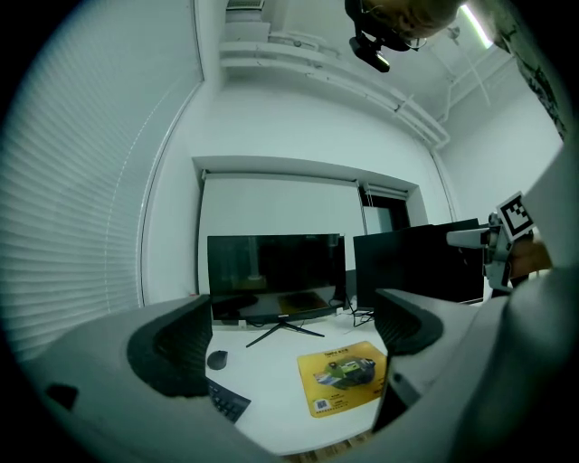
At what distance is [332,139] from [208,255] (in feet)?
3.967

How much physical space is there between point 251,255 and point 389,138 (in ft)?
6.382

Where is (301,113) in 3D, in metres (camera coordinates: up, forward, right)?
(1.054, 1.015, 0.080)

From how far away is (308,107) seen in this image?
3.476 ft

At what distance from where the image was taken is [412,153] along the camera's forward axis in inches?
53.52

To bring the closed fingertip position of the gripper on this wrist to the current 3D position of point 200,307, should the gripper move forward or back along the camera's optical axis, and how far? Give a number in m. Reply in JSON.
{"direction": "back", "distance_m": 0.029}

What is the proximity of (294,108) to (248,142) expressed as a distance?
0.625 meters

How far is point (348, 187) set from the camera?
112.1 cm

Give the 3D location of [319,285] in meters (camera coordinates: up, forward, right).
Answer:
(-0.249, 0.582, 0.121)

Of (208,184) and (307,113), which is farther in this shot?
(307,113)

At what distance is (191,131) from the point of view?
65.0 centimetres

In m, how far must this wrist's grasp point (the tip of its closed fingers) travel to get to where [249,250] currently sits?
0.465

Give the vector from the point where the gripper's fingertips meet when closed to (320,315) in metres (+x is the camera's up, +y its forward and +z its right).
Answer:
(-0.421, 0.570, 0.147)

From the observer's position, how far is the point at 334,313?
27.31 inches

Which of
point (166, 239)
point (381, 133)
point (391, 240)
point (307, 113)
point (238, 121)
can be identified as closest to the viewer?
point (391, 240)

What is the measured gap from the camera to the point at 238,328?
566 millimetres

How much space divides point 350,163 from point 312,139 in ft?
1.165

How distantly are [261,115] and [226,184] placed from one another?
66.1 centimetres

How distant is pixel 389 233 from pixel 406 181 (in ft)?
3.877

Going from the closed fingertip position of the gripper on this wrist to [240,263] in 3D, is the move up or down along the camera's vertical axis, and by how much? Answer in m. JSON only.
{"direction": "down", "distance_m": 0.083}

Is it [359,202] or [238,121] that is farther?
[359,202]

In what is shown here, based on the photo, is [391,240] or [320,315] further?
[320,315]

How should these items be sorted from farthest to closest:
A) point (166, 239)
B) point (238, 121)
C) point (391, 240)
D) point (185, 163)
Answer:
point (238, 121) → point (185, 163) → point (166, 239) → point (391, 240)

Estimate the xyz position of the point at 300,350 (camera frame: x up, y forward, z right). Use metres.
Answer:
(-0.459, 0.420, 0.030)

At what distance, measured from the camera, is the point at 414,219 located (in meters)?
1.277

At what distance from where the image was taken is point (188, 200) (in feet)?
2.425

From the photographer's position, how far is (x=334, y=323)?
603 mm
